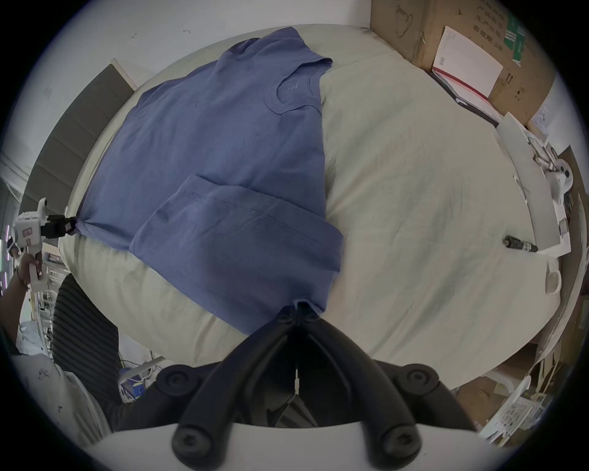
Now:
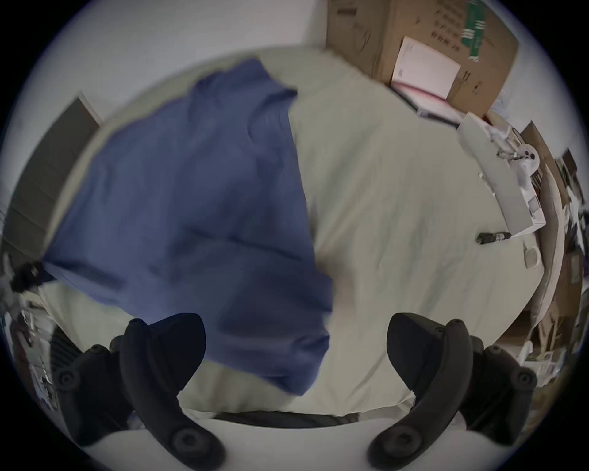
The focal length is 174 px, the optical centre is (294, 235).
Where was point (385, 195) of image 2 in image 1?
[411, 167]
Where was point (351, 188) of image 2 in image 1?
[375, 153]
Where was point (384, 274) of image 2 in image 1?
[399, 249]
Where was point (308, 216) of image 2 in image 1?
[325, 173]
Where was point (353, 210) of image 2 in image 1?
[374, 174]
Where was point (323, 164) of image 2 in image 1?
[348, 127]
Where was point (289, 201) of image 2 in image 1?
[307, 157]
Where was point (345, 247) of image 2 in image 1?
[360, 211]
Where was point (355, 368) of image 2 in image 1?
hidden
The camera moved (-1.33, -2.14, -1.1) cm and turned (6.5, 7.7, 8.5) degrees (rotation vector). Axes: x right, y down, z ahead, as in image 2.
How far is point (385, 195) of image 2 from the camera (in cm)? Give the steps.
Match in image 1: (411, 167)
Lens distortion: too large to triangulate
Depth by eye ≈ 16.9 cm
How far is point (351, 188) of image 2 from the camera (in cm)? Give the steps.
Match in image 1: (375, 153)
Lens distortion: too large to triangulate
Depth by eye ≈ 17.2 cm
